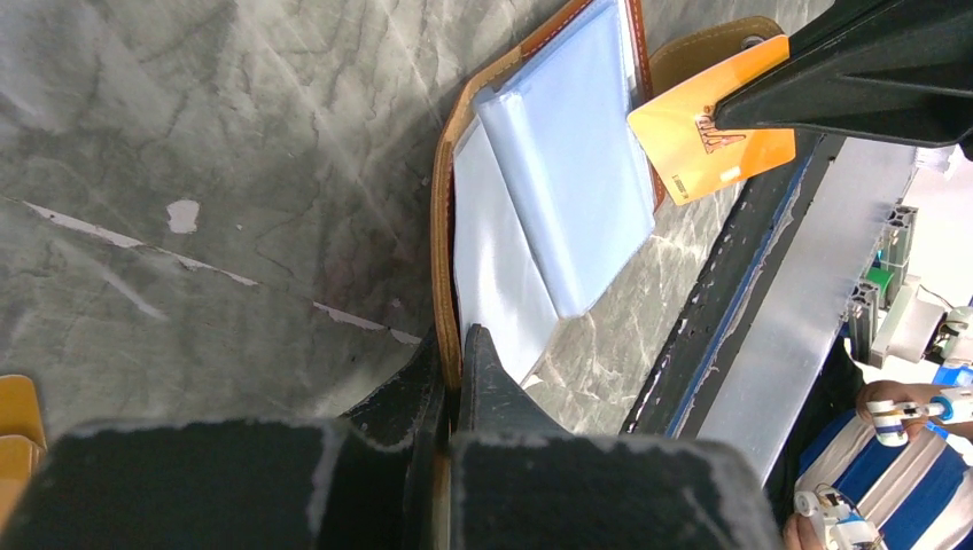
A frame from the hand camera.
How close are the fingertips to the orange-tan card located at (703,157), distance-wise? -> 12.9 centimeters
